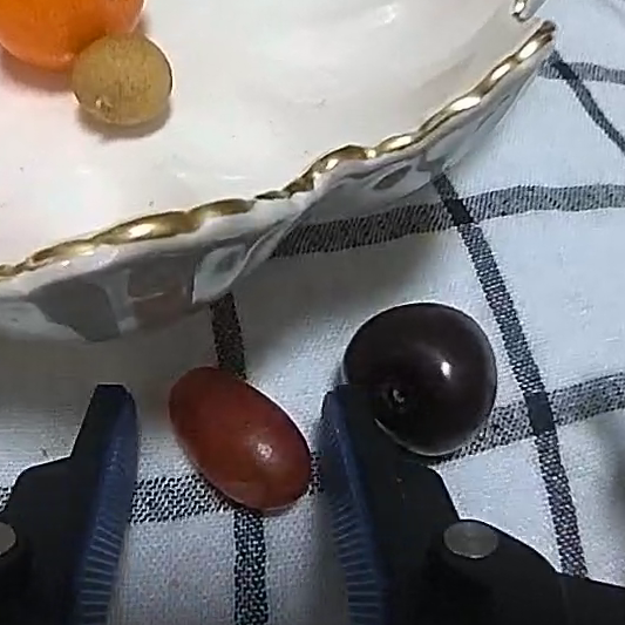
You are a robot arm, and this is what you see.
If my eyes are on the small oblong red grape at (239, 452) and I'm where the camera is, should I glance right or left to spot the round dark purple plum at (421, 375)?
[1] right
[2] left
1

Counting objects from the left edge of the photo, would the round dark purple plum at (421, 375) be counted before the small oblong red grape at (239, 452)?
[1] yes
[2] no
2

